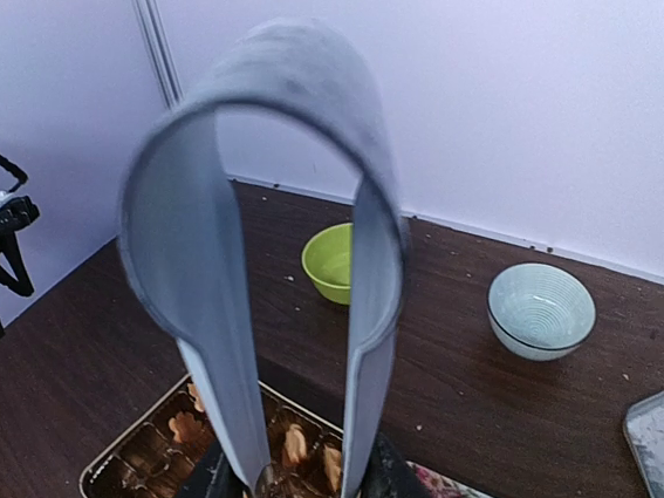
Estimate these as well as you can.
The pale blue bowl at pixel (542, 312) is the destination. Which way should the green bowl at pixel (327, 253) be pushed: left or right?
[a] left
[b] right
b
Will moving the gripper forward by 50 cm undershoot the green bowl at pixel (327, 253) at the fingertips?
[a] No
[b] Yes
a
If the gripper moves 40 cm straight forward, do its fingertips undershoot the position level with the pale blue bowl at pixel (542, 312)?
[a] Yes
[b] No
b
